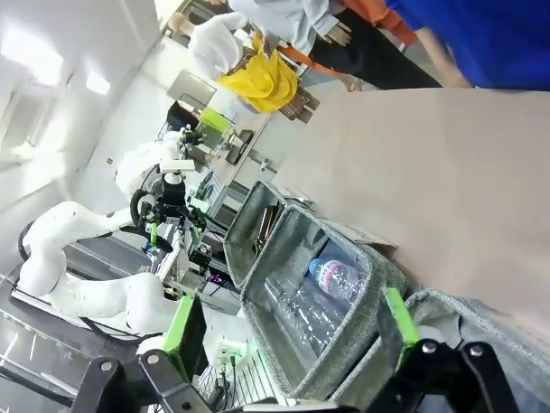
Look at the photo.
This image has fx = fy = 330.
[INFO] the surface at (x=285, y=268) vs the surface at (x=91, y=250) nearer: The surface at (x=285, y=268).
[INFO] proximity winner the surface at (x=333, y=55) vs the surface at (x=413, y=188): The surface at (x=413, y=188).
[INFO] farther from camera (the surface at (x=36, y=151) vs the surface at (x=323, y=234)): The surface at (x=36, y=151).
